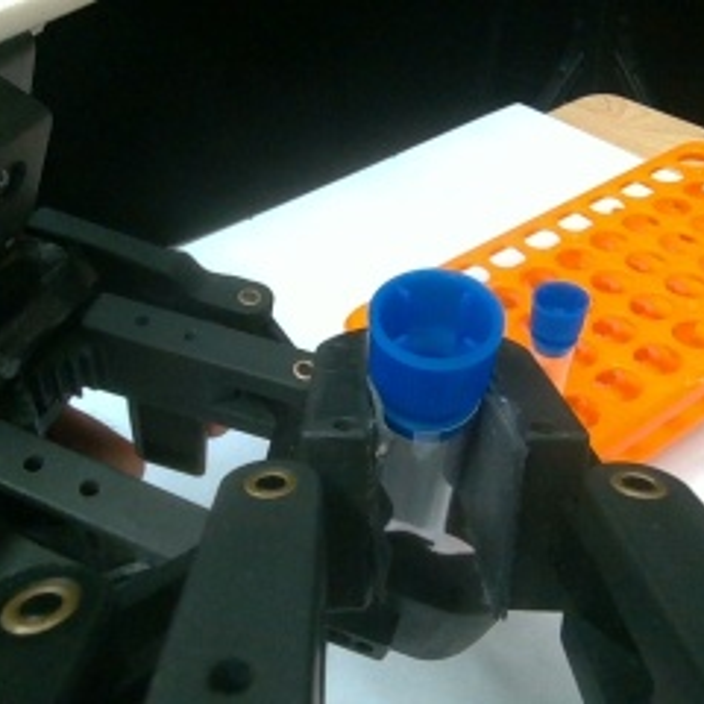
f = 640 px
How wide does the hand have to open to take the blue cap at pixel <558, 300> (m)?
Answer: 0.014 m
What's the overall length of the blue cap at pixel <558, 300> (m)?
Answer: 0.020 m
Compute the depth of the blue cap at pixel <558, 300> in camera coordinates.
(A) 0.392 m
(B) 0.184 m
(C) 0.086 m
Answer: B
